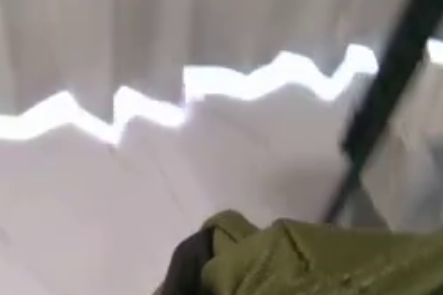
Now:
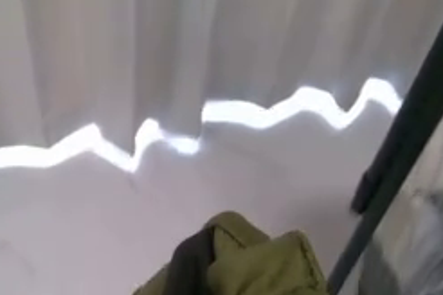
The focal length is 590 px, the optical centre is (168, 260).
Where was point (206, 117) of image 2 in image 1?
[186, 83]
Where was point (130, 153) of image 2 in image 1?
[108, 122]
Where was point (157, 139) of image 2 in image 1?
[139, 109]
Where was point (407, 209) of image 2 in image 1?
[398, 154]
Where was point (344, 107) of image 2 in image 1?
[327, 72]
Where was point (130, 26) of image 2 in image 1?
out of view
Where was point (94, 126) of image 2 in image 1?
[68, 94]
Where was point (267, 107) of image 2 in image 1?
[248, 72]
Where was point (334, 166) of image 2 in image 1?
[318, 134]
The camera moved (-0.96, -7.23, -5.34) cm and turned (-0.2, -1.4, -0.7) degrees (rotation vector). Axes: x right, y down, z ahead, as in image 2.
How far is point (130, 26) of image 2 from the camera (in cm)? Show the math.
Same point in image 1: out of view, so can't triangulate
Estimated depth ≈ 114.9 cm
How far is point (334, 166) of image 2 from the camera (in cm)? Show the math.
Same point in image 1: (318, 134)
Lens distortion: small
Corrected for the turn = (318, 134) rotated by (0.2, 1.4, 0.7) degrees = (335, 133)
Shift in y = 133 − 166 = -33 px
Pixels from centre = 133 − 260 = -127 px
Depth = (focal length × move down − pixels from centre × move ahead) / shift = (590 × (-7.23) − (-127) × (-5.34)) / (-33) = (-4265.7 − 678.18) / (-33) = -4943.88 / (-33) = 149.8 cm
